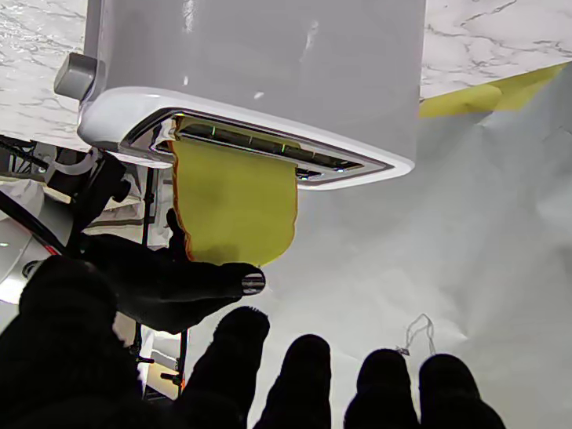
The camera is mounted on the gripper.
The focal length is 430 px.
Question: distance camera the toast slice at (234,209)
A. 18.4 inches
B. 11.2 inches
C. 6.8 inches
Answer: B

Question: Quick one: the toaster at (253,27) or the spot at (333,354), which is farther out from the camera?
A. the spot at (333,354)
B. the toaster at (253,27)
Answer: A

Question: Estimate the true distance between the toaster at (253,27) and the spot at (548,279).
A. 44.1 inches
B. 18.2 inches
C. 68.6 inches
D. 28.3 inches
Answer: D

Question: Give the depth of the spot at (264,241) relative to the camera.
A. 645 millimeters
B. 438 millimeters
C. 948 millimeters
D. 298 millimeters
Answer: D

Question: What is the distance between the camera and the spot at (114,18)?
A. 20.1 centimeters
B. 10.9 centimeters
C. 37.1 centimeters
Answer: A

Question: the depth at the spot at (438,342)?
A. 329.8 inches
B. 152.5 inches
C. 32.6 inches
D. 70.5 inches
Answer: C

